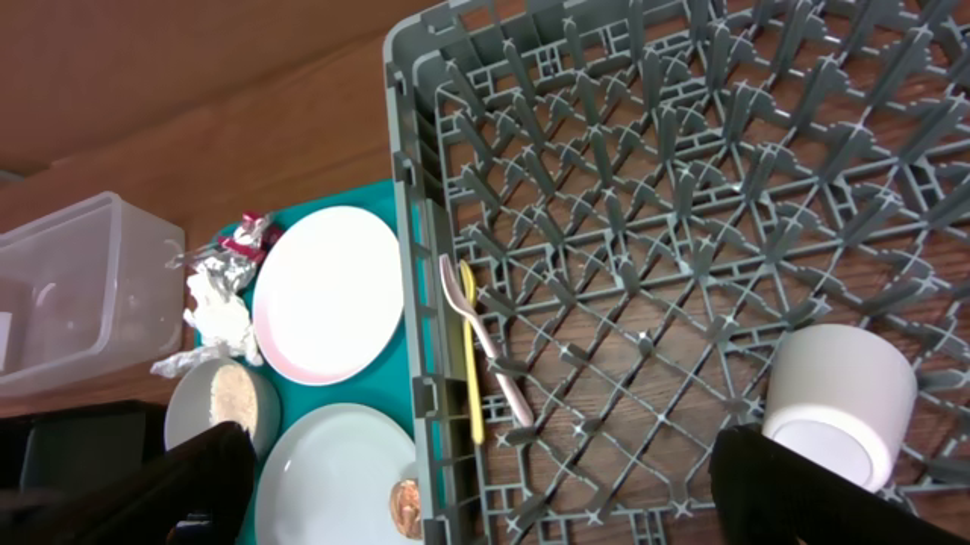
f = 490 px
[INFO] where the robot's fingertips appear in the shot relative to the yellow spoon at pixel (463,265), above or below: below
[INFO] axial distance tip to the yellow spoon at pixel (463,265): 338 millimetres
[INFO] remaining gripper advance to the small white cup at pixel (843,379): 146 millimetres
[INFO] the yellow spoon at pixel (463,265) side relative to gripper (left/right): left
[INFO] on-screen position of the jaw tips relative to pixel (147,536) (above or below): above
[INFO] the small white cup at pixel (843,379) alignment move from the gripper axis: right 197 millimetres / down 93 millimetres
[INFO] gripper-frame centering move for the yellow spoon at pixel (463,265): left 19 millimetres / down 111 millimetres
